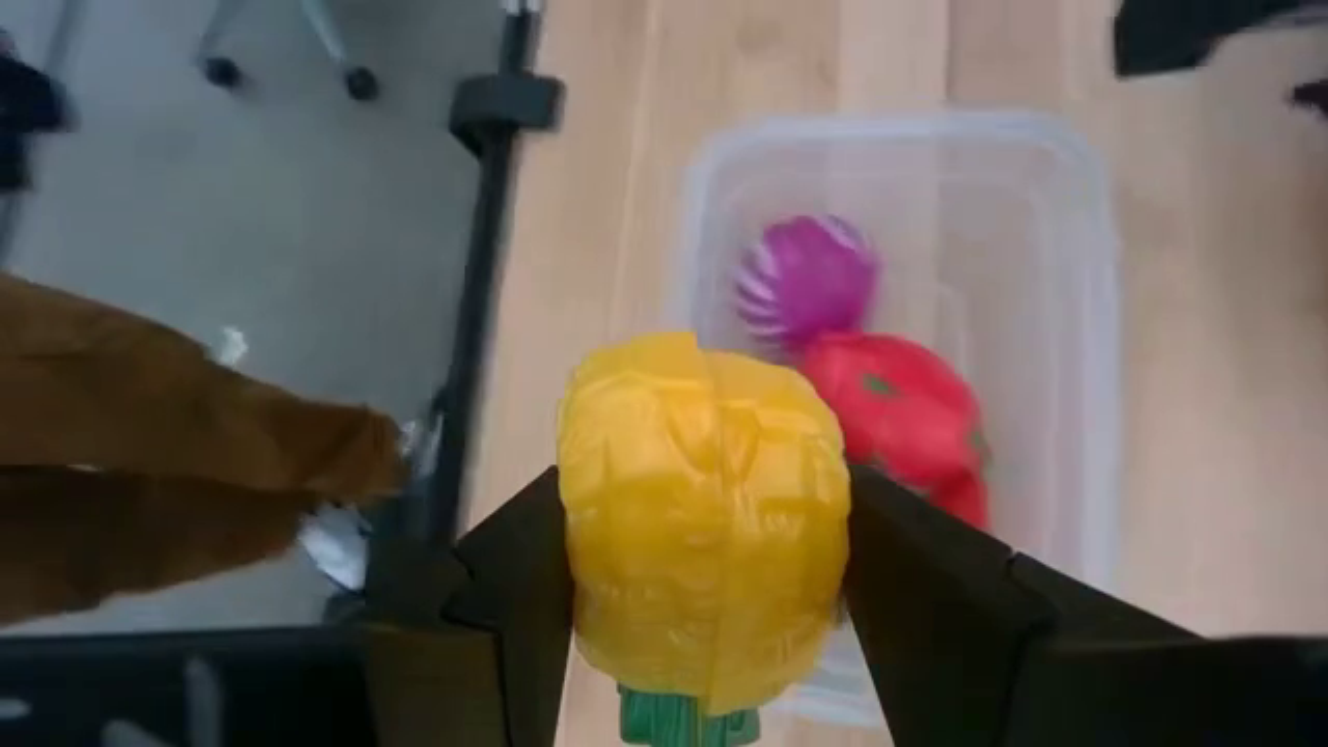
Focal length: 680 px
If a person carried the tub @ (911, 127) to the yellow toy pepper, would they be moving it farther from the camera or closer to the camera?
closer
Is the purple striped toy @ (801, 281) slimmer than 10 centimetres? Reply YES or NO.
YES
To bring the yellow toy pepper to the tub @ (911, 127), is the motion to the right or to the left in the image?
right
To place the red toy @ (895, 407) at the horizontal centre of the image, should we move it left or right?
left
